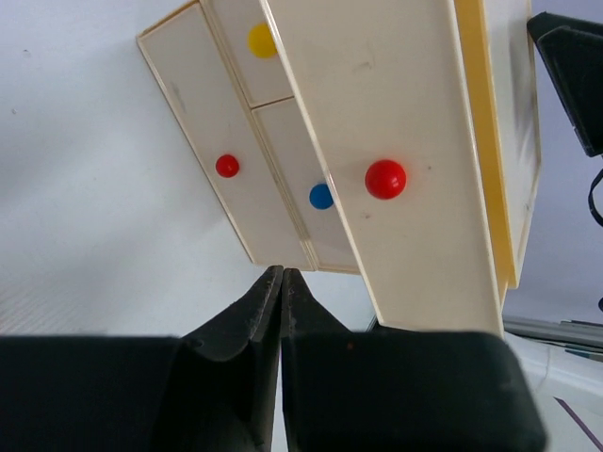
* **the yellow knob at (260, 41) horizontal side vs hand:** left
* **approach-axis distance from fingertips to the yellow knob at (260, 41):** 15 centimeters
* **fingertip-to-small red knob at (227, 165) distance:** 18 centimeters
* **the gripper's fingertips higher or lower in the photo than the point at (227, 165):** lower
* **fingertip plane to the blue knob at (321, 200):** 11 centimeters
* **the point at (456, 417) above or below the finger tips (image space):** below
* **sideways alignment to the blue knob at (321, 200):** right 2 centimeters
